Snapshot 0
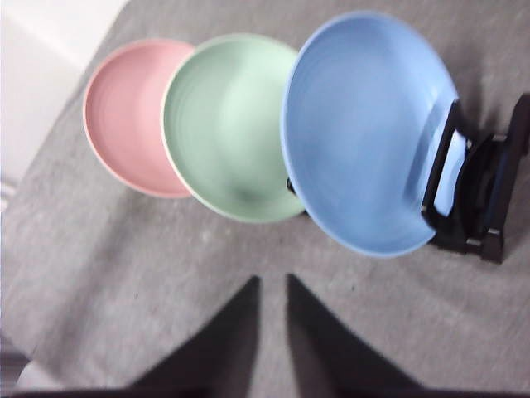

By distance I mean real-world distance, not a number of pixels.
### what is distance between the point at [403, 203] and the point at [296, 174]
12.5 cm

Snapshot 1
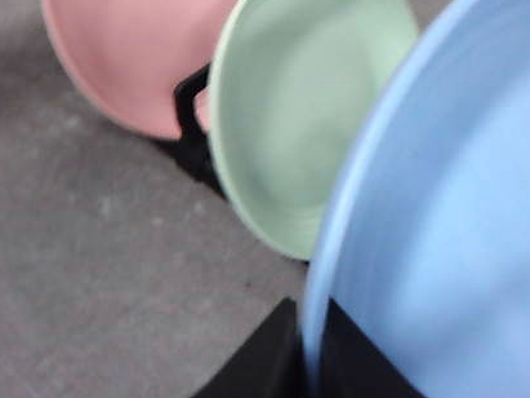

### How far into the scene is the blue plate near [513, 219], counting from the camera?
13.7 cm

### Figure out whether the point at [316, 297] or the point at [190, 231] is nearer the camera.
The point at [316, 297]

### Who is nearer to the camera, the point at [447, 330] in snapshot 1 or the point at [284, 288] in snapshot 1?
The point at [447, 330] in snapshot 1

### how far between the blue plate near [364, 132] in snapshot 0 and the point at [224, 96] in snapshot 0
16.1 cm

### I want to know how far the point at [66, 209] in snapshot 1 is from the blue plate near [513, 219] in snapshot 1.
34.7 cm

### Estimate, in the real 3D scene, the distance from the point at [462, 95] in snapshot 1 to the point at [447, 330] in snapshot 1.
5.4 cm

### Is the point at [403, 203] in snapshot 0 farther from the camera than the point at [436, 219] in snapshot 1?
Yes

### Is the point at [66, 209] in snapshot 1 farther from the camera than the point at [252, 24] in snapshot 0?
No

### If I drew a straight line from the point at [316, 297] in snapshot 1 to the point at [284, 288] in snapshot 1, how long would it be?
30.1 cm

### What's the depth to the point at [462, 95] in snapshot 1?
12.7 cm

